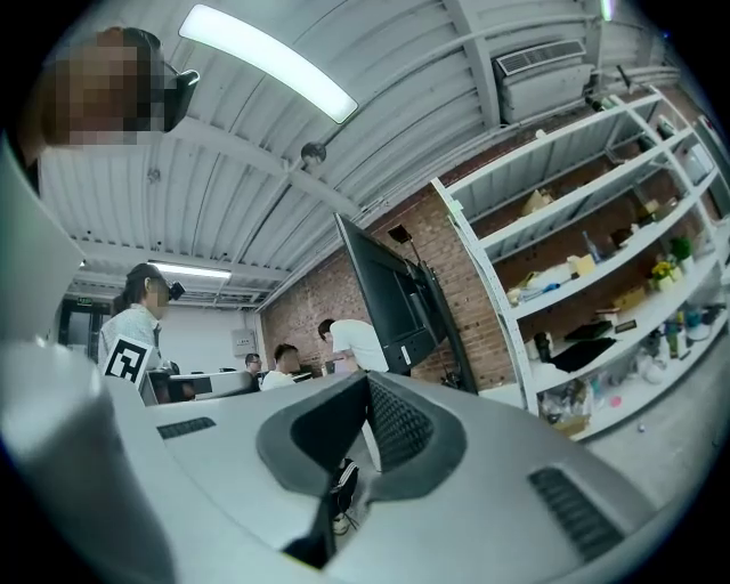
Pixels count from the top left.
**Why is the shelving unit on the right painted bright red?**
The shelving unit on the right is actually white, not bright red.

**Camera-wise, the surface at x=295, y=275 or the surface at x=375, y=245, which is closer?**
the surface at x=375, y=245

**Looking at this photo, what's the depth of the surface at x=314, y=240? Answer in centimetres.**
277 centimeters

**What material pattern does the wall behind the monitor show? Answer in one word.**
Brick

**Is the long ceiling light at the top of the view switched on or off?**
The ceiling light is switched on.

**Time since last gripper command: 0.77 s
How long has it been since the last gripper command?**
It has been 0.77 s since the last gripper command.

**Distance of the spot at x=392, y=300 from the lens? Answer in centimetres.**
70 centimeters

